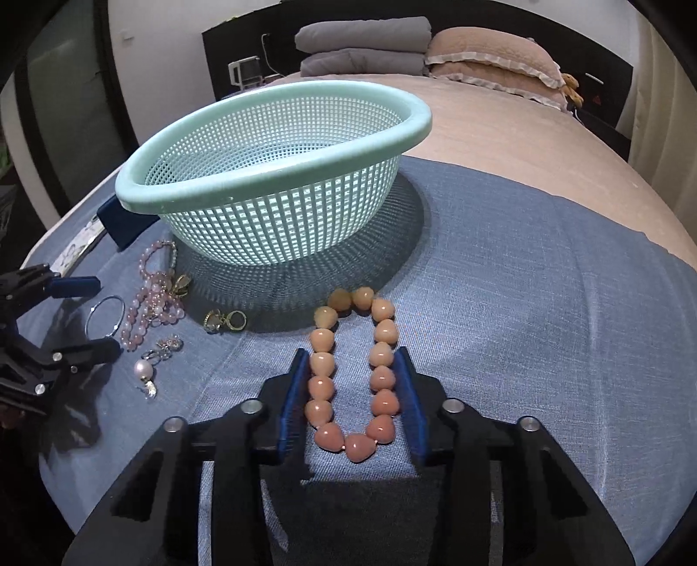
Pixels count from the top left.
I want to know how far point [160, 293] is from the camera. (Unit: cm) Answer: 15.2 centimetres
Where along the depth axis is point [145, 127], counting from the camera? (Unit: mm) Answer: 1134 millimetres
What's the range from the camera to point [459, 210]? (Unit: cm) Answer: 18.5 centimetres
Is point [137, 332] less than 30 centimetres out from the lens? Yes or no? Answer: yes
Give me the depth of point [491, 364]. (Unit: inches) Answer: 4.4 inches
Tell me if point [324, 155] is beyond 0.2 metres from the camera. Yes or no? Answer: no
